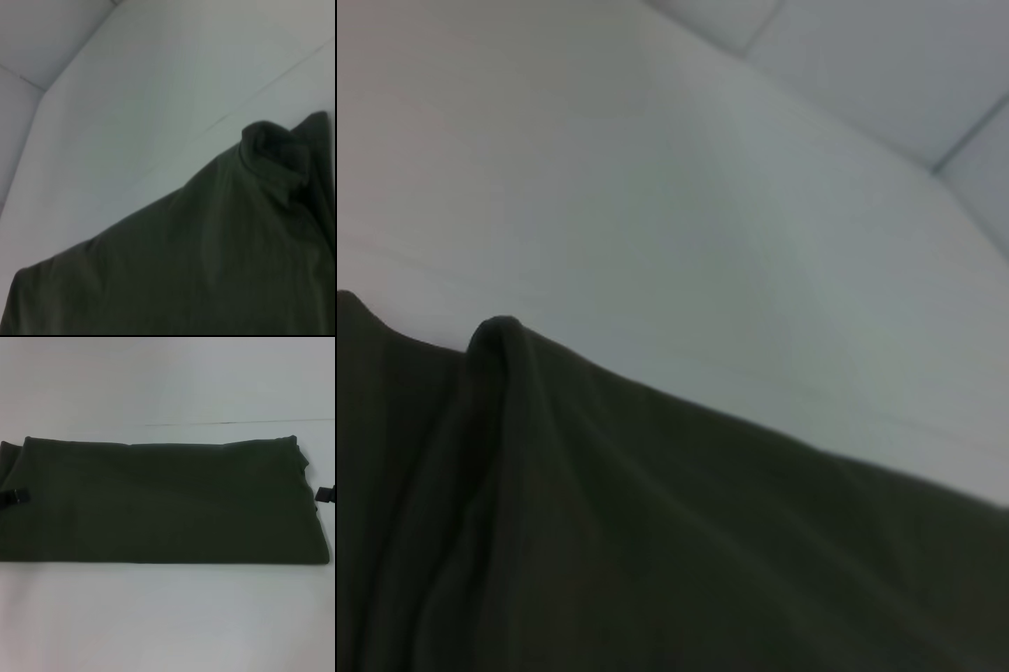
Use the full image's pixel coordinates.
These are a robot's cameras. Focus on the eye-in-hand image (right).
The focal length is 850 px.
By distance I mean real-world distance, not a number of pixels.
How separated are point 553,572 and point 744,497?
0.408 feet

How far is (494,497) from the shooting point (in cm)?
28.8

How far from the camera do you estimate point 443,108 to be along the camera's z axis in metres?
0.475

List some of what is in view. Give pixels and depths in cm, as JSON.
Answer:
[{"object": "shirt", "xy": [494, 336], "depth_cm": 34.3}]

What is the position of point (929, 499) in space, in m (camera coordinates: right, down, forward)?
(0.146, 0.093, 0.495)

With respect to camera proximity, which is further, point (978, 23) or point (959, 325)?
point (978, 23)

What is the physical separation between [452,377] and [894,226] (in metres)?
0.667

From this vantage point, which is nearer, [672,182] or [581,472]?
[581,472]

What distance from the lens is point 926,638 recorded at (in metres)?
0.390

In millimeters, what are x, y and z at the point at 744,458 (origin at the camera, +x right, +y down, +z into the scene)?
(34, 59, 407)

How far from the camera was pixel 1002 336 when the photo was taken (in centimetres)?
84.3

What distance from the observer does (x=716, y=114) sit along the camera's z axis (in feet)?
2.607

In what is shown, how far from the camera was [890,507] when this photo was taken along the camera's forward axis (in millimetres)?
462

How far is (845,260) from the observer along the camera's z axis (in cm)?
72.0

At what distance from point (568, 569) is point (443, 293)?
135mm

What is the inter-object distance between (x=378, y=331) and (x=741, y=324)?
0.247 metres

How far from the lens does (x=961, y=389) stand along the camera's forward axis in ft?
2.179

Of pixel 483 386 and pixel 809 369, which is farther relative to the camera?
pixel 809 369
